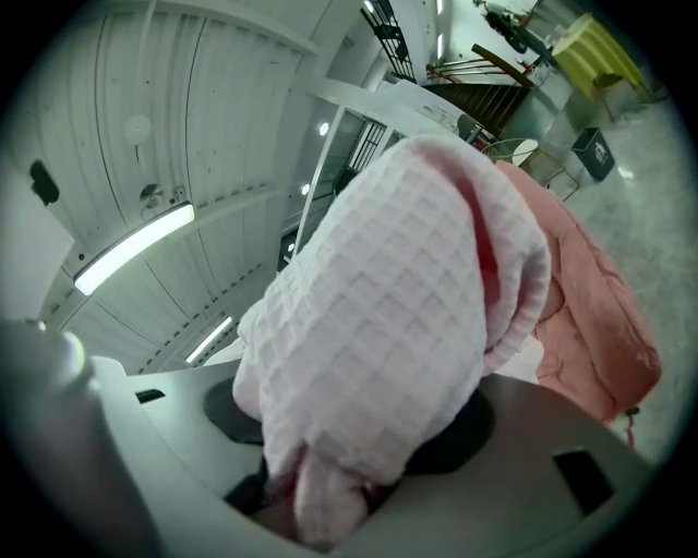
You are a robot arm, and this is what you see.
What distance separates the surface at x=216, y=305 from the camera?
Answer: 259.1 cm
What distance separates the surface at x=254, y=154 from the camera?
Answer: 154.3 cm
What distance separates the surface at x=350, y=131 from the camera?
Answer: 122.1 cm
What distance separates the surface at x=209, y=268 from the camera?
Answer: 200.9 cm
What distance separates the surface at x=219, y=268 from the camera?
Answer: 221.7 cm
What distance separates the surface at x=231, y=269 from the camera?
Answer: 252.2 cm
